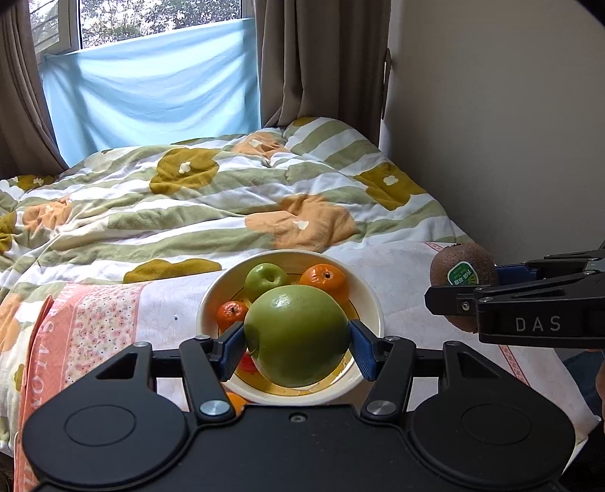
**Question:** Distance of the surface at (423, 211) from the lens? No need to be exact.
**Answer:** About 73 centimeters.

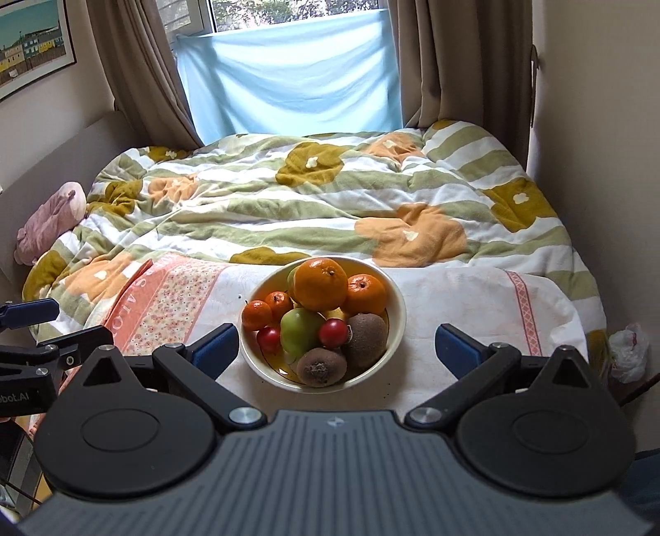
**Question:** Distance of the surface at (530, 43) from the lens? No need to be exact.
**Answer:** About 85 centimeters.

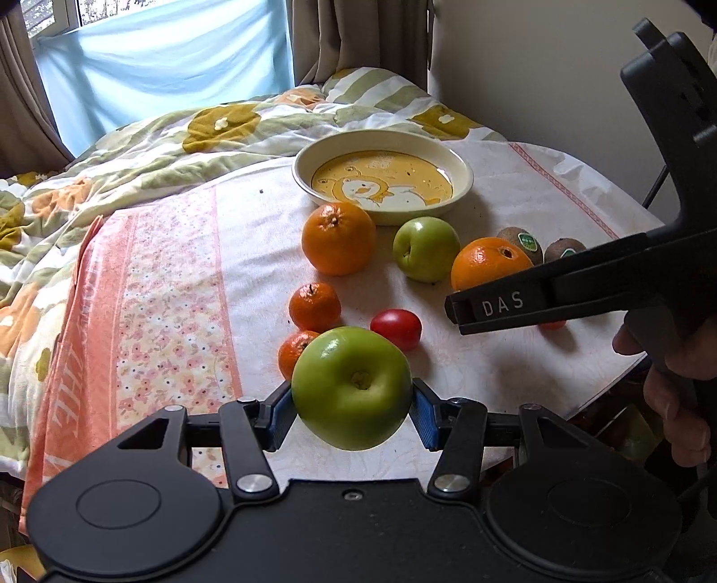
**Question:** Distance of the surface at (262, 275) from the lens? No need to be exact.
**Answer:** About 28 centimeters.

